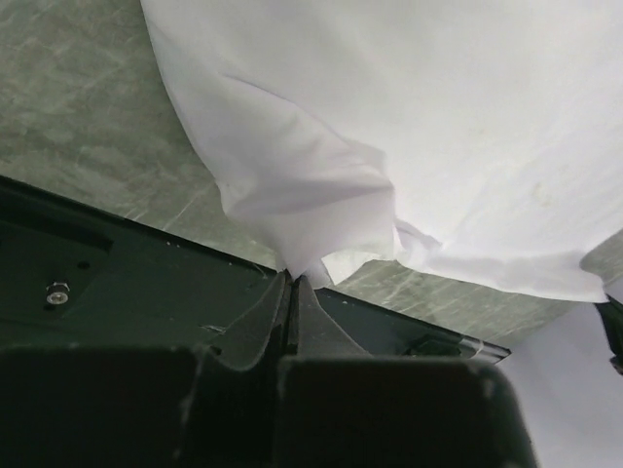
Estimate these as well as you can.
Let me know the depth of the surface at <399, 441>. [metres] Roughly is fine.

0.03

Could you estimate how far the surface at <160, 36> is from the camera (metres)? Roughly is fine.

0.14

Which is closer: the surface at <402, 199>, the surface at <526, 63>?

surface at <526, 63>

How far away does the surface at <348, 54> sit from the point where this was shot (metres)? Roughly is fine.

0.18

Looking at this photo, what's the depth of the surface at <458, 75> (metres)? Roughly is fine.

0.21

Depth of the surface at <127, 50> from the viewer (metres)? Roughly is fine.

0.15

